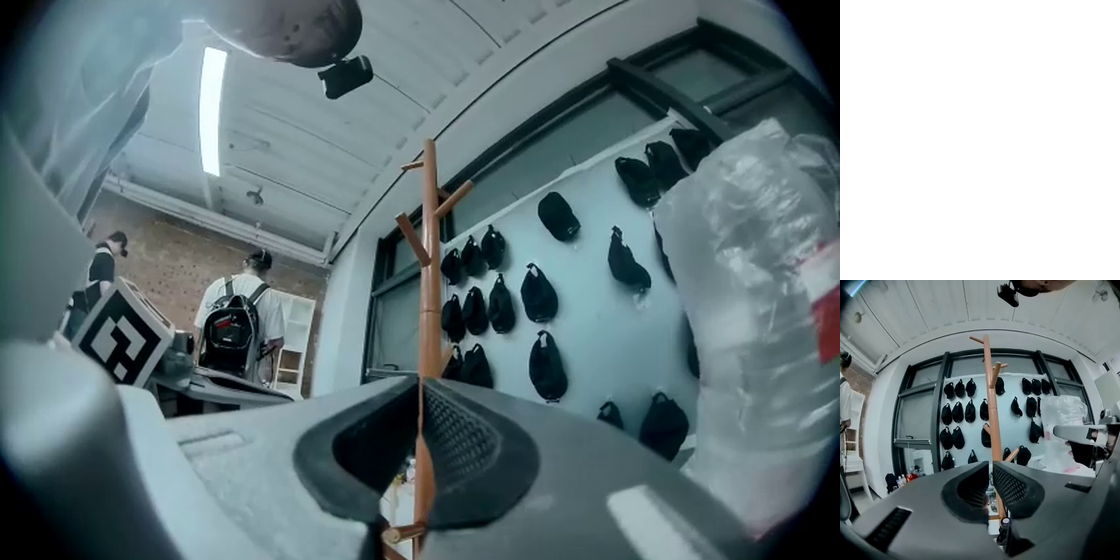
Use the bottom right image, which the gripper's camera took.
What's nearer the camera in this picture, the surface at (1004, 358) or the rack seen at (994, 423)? Pretty sure it's the rack seen at (994, 423).
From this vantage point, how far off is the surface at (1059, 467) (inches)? Somewhere near 11.8 inches.
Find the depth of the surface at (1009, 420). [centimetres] Roughly 95.1 centimetres.
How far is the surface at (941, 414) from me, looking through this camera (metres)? Its depth is about 1.021 metres.
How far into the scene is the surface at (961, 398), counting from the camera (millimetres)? The camera is 1086 millimetres from the surface at (961, 398).
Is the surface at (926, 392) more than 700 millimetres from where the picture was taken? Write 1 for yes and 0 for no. 1
